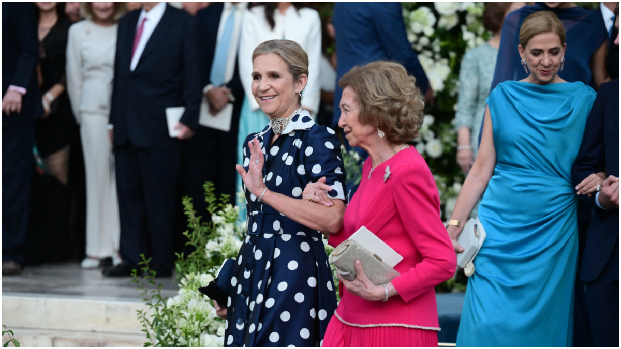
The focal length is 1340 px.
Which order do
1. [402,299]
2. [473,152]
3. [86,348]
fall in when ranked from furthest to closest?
1. [473,152]
2. [86,348]
3. [402,299]

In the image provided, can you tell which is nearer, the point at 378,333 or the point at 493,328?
the point at 378,333

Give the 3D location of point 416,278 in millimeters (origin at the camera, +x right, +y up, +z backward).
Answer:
(325, -321, -4121)

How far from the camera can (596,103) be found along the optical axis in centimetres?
637

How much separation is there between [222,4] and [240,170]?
23.7ft

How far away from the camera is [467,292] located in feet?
21.7

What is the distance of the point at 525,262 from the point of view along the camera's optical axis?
249 inches

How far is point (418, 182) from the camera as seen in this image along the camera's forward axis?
4207mm

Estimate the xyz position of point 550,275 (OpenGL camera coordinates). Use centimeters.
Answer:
(113, -48, -631)

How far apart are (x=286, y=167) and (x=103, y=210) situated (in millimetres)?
7274

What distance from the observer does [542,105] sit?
6.52m

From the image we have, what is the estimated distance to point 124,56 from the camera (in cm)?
1097

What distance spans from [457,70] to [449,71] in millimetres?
160

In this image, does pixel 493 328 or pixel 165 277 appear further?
pixel 165 277

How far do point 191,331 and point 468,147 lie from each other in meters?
3.59

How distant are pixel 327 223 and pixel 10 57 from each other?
266 inches

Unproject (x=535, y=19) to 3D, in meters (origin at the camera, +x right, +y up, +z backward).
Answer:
(1.10, 0.75, -6.53)

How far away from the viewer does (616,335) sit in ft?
19.8

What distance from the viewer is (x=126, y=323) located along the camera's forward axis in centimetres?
869

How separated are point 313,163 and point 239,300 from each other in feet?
1.96

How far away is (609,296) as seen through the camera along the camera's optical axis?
6078mm

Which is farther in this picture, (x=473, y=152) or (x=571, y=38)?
(x=473, y=152)

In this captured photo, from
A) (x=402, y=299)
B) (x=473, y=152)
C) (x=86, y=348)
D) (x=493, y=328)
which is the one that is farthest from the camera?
(x=473, y=152)
